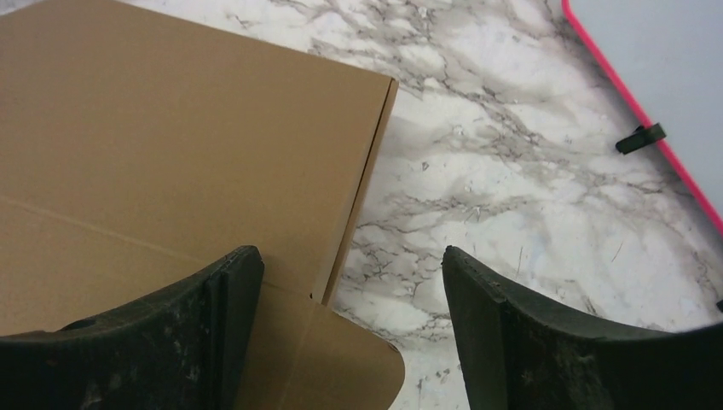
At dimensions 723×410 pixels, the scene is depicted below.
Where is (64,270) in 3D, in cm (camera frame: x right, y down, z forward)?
(-12.4, 2.6, 15.2)

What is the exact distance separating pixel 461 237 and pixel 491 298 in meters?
0.22

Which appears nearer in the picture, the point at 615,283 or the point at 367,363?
the point at 367,363

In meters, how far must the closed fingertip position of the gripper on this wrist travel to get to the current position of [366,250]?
0.16

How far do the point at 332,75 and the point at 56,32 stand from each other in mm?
166

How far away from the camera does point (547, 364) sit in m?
0.06

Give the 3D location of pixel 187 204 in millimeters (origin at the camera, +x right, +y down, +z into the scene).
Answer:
(-83, -1, 173)

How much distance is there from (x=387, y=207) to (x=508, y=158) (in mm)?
115

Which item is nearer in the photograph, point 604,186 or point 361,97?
point 361,97

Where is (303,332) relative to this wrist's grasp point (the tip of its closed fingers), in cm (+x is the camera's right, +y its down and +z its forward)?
(-1.9, 3.2, 0.2)

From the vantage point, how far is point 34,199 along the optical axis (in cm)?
16.7

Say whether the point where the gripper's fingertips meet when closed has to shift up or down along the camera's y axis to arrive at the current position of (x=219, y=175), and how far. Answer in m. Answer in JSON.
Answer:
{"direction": "up", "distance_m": 0.035}

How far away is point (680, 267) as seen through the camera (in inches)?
12.04

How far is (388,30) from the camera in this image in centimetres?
34.4

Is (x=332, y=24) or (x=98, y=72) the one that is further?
(x=332, y=24)

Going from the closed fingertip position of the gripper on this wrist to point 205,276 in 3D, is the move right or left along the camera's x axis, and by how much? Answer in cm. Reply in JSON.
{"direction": "left", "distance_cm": 4.1}

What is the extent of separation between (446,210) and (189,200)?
0.21 metres

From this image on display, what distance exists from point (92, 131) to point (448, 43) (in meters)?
0.29

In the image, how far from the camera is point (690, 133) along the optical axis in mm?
286

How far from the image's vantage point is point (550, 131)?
327 millimetres

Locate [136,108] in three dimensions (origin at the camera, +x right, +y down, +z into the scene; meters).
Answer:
(-0.124, -0.053, 0.199)

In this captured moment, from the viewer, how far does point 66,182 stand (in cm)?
17.3

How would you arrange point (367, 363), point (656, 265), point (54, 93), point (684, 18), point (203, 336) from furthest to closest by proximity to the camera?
point (656, 265)
point (684, 18)
point (54, 93)
point (367, 363)
point (203, 336)

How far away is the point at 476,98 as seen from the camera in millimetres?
332

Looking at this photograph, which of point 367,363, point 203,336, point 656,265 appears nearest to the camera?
point 203,336

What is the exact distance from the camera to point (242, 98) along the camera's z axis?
0.21 metres

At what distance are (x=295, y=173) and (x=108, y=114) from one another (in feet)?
0.35
